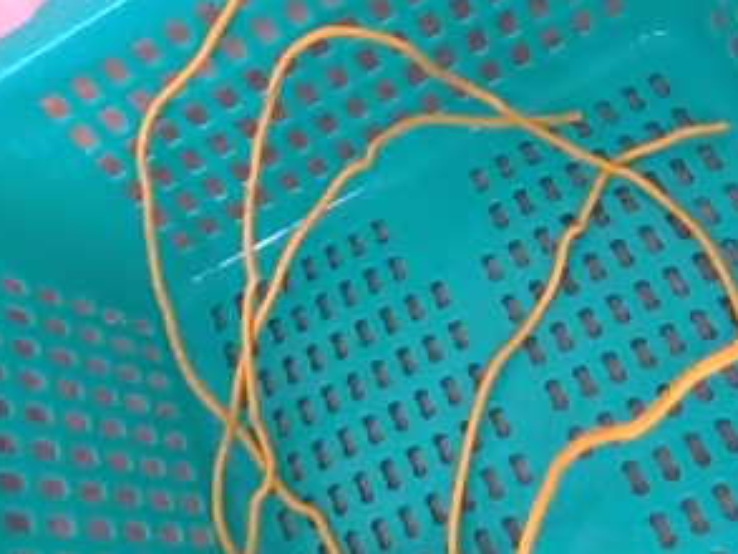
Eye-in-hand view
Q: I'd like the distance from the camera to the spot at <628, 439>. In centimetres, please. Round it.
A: About 27 centimetres.
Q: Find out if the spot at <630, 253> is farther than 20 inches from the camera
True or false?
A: False
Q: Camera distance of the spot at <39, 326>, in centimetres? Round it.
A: The camera is 28 centimetres from the spot at <39, 326>.
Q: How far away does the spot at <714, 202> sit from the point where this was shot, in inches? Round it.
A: The spot at <714, 202> sits about 12 inches away.
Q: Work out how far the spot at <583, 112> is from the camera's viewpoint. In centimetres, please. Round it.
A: About 32 centimetres.
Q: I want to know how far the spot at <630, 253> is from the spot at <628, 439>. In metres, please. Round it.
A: They're about 0.06 metres apart.
